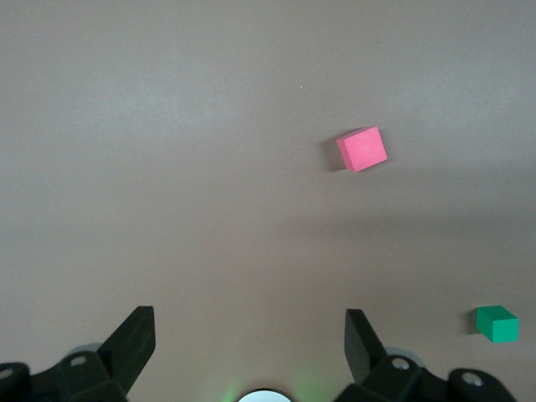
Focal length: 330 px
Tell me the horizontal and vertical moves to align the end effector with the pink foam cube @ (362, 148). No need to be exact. 6 inches to the right, then 5 inches up
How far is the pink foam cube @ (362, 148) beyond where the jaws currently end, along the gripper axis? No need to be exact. 15 inches
